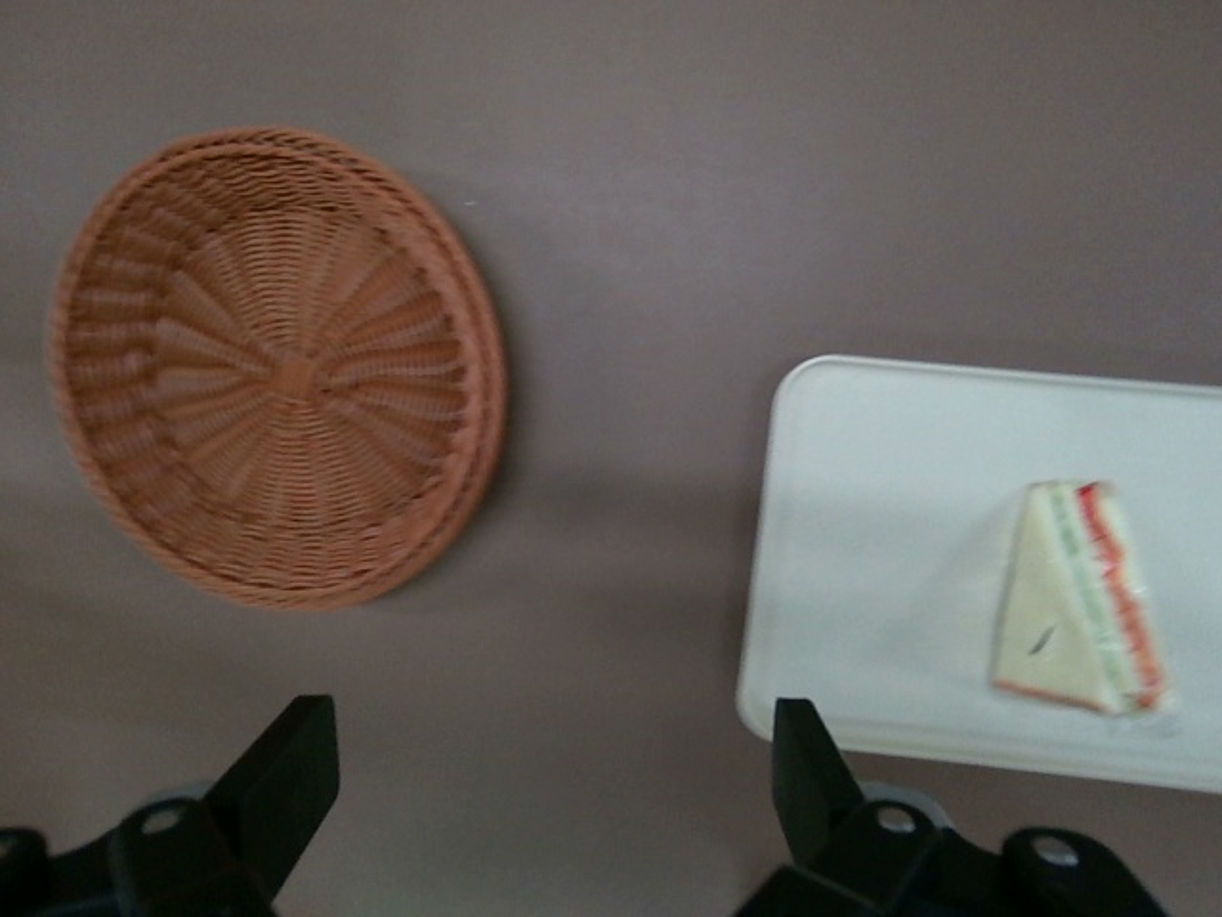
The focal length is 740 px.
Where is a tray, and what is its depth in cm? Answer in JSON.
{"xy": [860, 554], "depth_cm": 49.0}
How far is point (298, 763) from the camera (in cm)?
13.0
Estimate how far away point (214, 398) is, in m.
0.501
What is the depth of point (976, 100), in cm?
43.8
